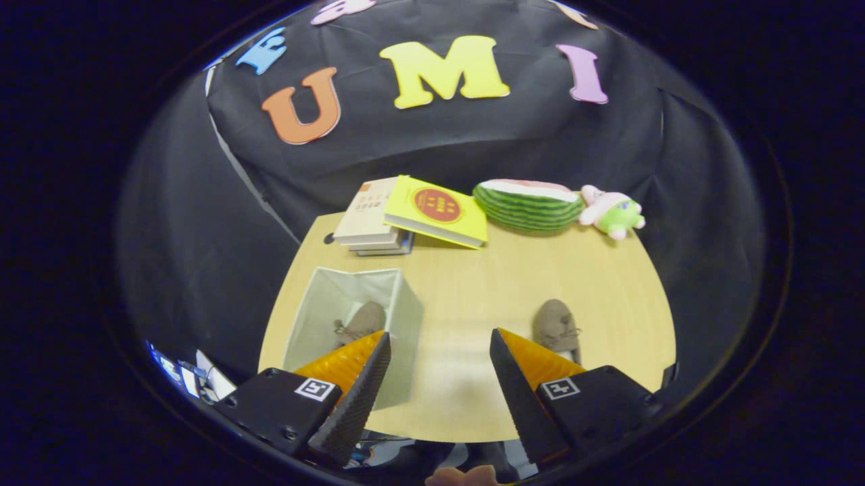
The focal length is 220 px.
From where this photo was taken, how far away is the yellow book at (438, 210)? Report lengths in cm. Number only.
54.5
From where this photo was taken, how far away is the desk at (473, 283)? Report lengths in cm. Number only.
49.8
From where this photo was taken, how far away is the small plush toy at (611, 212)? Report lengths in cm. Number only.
44.8
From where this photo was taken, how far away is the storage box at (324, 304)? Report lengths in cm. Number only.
39.3
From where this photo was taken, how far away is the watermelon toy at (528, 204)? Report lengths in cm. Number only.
47.8
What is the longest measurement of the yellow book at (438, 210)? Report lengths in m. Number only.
0.264
